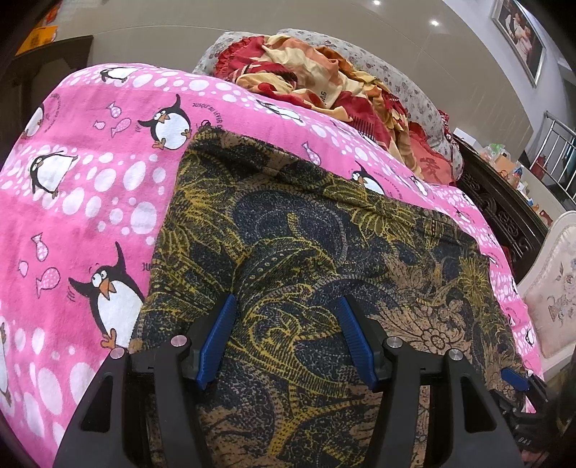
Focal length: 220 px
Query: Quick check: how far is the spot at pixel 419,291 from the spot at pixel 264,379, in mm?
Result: 143 mm
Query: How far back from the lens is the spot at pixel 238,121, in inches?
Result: 6.2 in
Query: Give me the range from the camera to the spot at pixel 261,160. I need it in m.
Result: 0.142 m
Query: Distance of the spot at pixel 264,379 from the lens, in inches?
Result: 3.3 in
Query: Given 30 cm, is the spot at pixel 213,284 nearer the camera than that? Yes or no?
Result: yes
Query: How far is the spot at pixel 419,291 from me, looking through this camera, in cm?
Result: 15.9 cm
